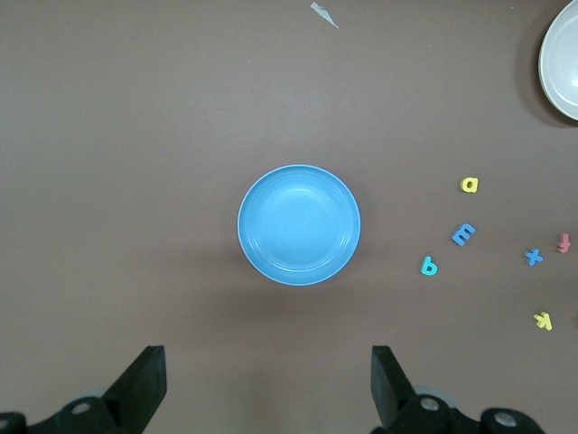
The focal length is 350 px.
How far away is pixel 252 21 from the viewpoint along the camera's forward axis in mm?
539

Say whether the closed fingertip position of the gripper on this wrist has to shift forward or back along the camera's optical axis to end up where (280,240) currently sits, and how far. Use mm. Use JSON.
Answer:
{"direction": "forward", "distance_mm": 420}

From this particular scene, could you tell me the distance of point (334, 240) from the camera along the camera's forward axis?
58.4cm

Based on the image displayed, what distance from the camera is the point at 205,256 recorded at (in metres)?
0.59

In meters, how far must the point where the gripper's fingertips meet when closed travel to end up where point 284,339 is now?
0.47

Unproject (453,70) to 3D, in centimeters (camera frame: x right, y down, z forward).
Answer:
(25.9, -24.1, 55.5)

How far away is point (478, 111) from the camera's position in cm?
56.5

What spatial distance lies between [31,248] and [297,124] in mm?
493

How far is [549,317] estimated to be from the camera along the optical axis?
61.6cm

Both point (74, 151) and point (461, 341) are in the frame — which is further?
point (461, 341)

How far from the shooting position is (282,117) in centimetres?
56.2

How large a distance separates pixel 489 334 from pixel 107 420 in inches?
26.74

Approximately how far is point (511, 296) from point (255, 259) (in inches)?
17.88

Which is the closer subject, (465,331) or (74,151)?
(74,151)

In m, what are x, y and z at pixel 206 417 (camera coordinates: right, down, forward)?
(-0.156, 0.359, 0.636)

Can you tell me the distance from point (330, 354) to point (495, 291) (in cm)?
31.1

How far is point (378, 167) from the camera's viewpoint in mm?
576

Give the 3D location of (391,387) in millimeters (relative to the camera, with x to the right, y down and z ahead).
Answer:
(34, 56, 118)

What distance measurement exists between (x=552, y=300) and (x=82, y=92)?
0.87m

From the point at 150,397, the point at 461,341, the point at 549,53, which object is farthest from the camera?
the point at 461,341

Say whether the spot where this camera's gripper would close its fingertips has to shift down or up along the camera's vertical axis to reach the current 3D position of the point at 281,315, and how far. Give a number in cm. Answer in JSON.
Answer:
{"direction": "down", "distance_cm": 10.1}

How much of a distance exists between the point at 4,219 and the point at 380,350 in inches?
26.69

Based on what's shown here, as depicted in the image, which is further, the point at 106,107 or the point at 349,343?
the point at 349,343

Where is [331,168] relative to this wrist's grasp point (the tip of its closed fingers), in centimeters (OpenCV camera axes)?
(7.6, -14.8, 41.1)

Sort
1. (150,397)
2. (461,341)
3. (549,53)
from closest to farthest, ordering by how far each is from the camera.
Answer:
(150,397) → (549,53) → (461,341)

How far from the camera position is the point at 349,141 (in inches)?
22.40

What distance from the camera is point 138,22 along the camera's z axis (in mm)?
536
